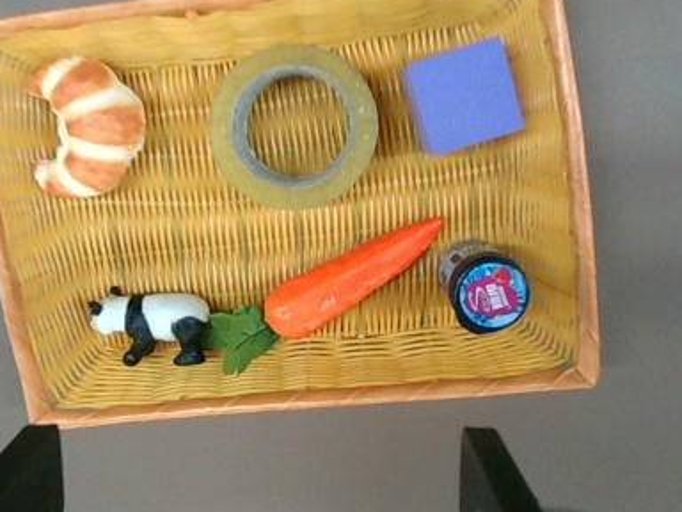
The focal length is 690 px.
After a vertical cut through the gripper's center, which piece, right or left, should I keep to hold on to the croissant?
left

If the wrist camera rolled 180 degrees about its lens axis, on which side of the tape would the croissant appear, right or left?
right

